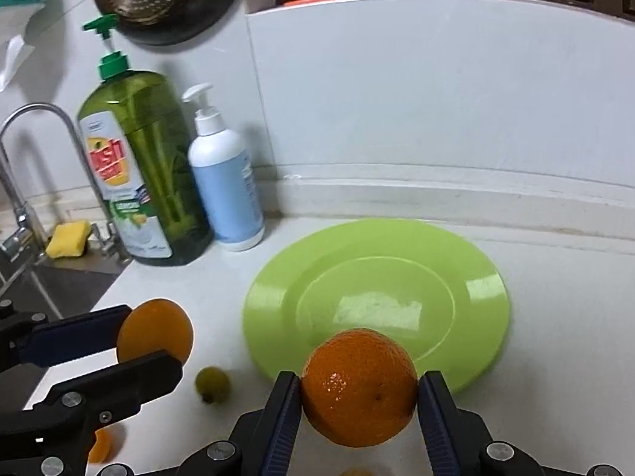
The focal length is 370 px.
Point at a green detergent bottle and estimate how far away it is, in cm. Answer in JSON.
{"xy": [131, 122], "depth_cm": 28.2}
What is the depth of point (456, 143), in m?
0.363
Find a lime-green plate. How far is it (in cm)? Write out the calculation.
Position in the image: (409, 280)
Edges: (248, 293), (510, 311)
Span in the image = √((510 − 248)² + (311 − 293)²) = 263 px
True span ≈ 22.2 cm
Depth = focal length × true span / span in the image = 370 × 22.2 / 263 = 31.2 cm
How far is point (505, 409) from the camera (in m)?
0.235
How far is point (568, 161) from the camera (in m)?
0.343
